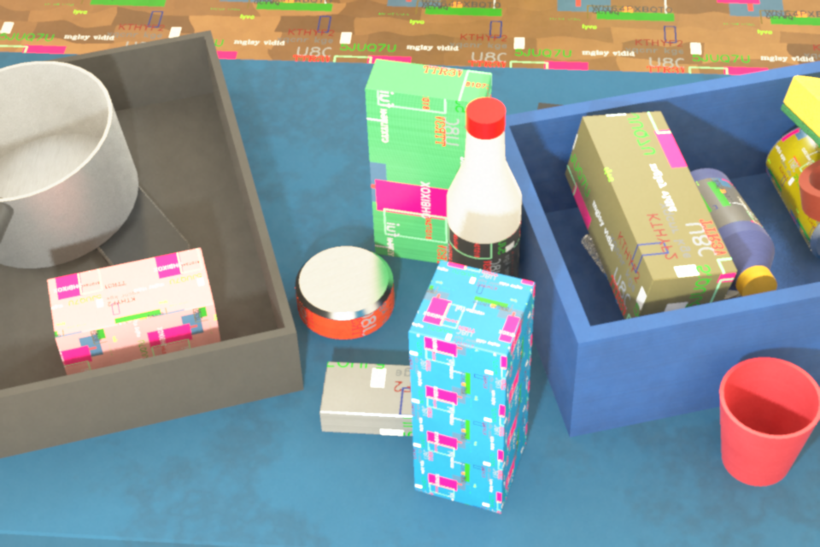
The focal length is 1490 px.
What's the camera's distance to the box at (x=366, y=399), in feet?

4.0 feet

Say the depth of the bottle at (x=484, y=197). Answer in feet.

3.8 feet

how far away is the box at (x=366, y=399) from the spot at pixel (x=11, y=441)
Answer in feet.

0.9 feet

Determine whether the spot at pixel (x=733, y=51) or the spot at pixel (x=11, y=441) is closer to the camera.

the spot at pixel (x=11, y=441)

What is the depth value of the spot at pixel (x=253, y=285), in feet?

4.3 feet

Does the camera see the spot at pixel (x=81, y=267) from a shorter distance than the spot at pixel (x=776, y=374)?

no

Taking depth into account, what's the distance between the spot at pixel (x=26, y=491) and the spot at pixel (x=406, y=361), in feet?

1.1 feet

